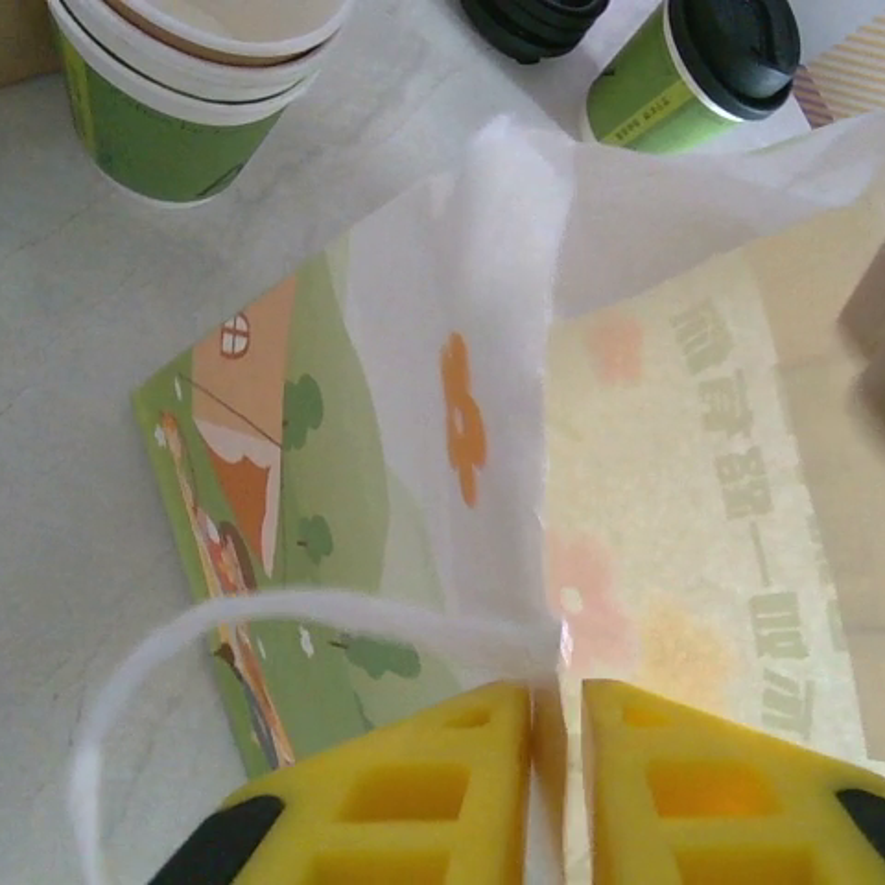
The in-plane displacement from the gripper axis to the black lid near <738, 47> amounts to 9.6 cm right and 9.4 cm up.
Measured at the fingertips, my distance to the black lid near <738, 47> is 37.4 cm.
